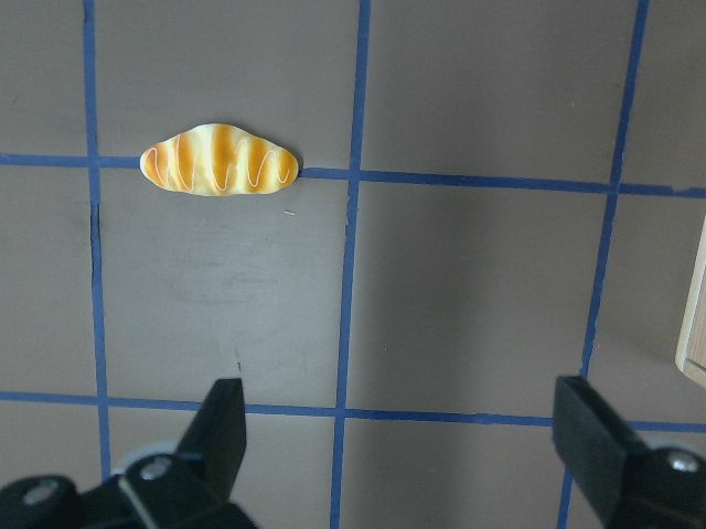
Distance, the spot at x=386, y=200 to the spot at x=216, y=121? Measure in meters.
0.171 meters

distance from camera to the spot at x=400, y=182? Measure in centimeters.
48.2 centimeters

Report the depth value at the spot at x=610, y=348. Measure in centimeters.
51.5 centimeters

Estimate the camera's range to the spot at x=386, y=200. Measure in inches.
19.1 inches

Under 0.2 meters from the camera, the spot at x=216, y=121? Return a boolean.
false

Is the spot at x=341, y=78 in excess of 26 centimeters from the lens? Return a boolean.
true

